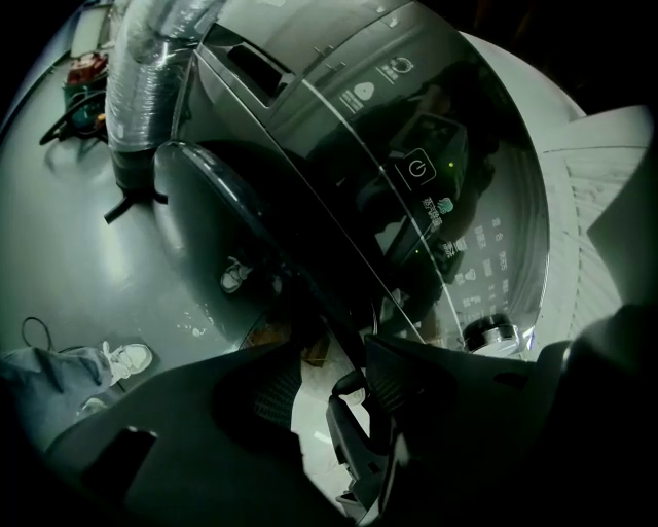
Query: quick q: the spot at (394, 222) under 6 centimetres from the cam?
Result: nope
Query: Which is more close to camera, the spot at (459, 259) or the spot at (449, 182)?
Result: the spot at (449, 182)
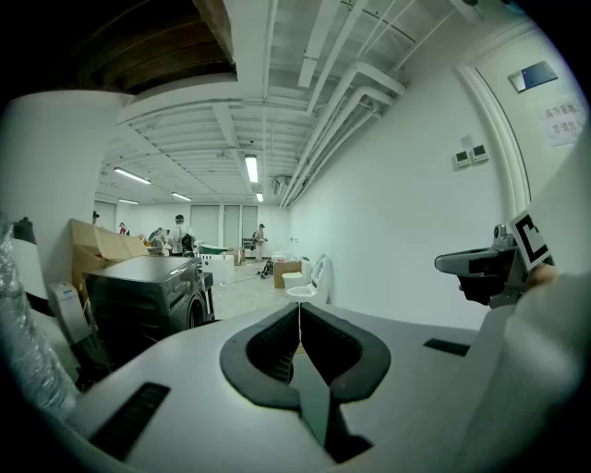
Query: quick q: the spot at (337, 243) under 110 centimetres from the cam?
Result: nope
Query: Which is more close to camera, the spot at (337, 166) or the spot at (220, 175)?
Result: the spot at (337, 166)
